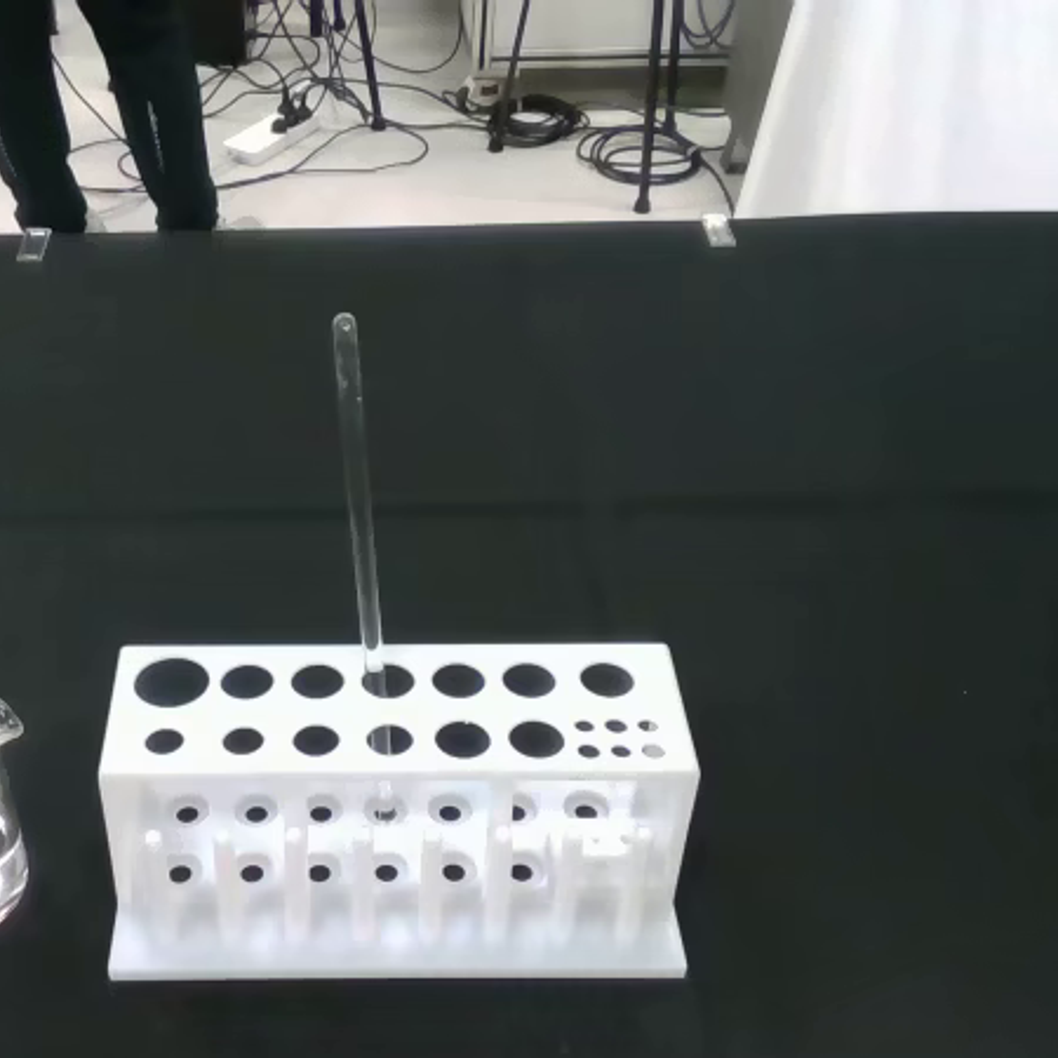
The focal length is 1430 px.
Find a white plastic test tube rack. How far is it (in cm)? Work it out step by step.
Location: (513, 835)
Opposite edges: (104, 811), (690, 811)
Size in pixels = 690 - 104 = 586 px
Real size ≈ 22.5 cm
Distance = focal length · real size / size in pixels = 1430 · 22.5 / 586 = 54.9 cm
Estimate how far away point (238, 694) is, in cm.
59.2
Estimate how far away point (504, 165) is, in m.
2.86
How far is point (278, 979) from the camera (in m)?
0.57
